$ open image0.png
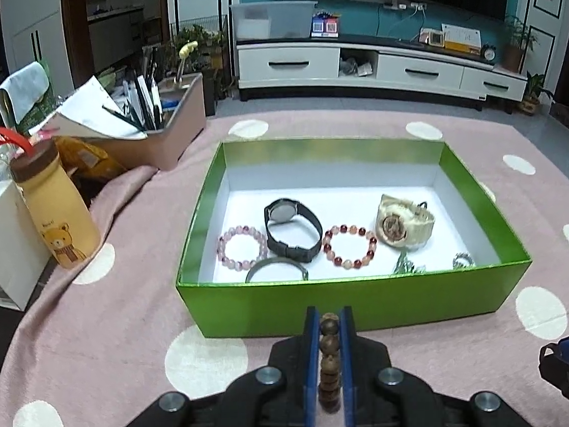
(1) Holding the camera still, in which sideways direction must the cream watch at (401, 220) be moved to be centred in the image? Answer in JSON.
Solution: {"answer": "left"}
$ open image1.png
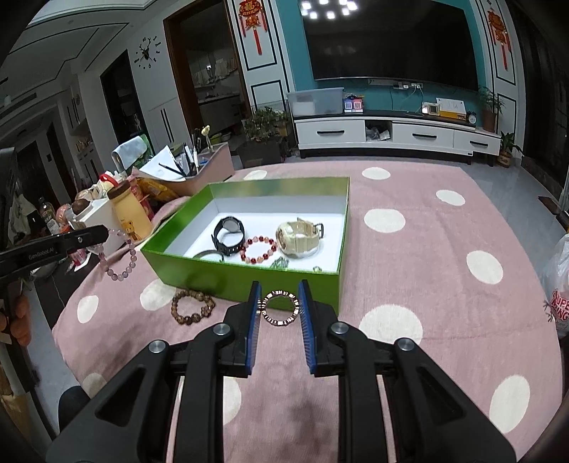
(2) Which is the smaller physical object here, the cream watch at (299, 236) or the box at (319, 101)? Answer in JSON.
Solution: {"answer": "cream watch"}
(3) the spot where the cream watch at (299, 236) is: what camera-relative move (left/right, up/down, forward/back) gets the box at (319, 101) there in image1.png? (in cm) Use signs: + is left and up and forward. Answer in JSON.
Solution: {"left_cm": 29.4, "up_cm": -109.7, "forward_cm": -131.1}
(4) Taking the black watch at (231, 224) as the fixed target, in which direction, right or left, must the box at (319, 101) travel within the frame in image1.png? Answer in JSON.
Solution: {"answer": "left"}
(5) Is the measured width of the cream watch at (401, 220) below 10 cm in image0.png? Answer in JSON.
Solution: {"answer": true}
